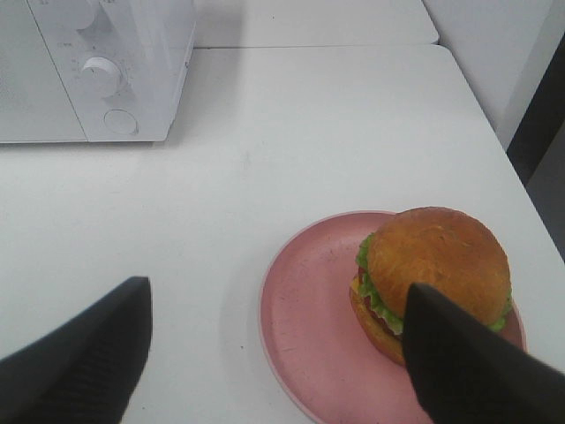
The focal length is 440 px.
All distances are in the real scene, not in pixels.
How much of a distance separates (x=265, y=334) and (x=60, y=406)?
29.4 cm

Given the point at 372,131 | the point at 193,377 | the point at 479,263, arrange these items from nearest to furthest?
the point at 479,263
the point at 193,377
the point at 372,131

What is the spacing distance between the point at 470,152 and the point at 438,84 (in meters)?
0.14

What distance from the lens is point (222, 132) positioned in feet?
1.82

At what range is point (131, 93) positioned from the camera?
475mm

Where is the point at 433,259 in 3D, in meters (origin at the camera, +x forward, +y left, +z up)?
(0.296, -0.100, -0.042)

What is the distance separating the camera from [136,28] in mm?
424

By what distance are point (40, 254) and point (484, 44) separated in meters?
0.58

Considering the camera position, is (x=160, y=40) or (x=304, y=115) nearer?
(x=160, y=40)

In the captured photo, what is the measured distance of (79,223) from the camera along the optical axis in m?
0.46

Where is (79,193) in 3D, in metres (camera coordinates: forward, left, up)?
(0.490, 0.224, 0.002)

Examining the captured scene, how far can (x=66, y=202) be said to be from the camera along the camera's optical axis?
0.48 meters

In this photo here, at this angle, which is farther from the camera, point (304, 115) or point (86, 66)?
point (304, 115)

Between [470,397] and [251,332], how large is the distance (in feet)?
1.00

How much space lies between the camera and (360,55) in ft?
2.19

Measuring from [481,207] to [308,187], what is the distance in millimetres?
181

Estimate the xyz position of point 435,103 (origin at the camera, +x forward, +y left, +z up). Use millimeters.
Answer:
(583, -201, 121)

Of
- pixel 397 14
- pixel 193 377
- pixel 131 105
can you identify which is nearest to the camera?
pixel 193 377

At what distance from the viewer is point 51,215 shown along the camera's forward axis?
46.9 cm

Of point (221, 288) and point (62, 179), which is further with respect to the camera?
point (62, 179)

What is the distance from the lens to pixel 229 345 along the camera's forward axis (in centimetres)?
36.6

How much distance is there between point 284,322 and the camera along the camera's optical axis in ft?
1.23

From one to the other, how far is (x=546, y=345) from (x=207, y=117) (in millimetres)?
441
